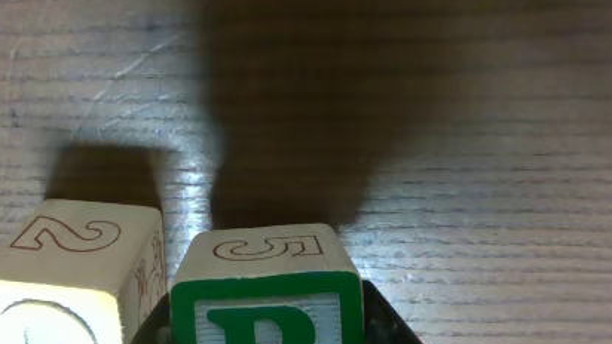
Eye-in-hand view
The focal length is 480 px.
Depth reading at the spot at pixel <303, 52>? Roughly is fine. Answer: About 9 cm.
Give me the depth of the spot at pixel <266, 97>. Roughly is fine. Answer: About 10 cm.
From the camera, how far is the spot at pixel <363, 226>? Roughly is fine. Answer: About 11 cm.
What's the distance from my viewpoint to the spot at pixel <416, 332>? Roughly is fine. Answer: About 12 cm.
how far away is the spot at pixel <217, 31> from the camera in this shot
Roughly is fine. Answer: About 9 cm.
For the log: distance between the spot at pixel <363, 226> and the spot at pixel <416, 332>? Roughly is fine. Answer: About 3 cm.
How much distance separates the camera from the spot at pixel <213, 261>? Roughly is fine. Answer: About 8 cm.
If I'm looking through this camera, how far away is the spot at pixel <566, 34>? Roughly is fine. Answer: About 9 cm.
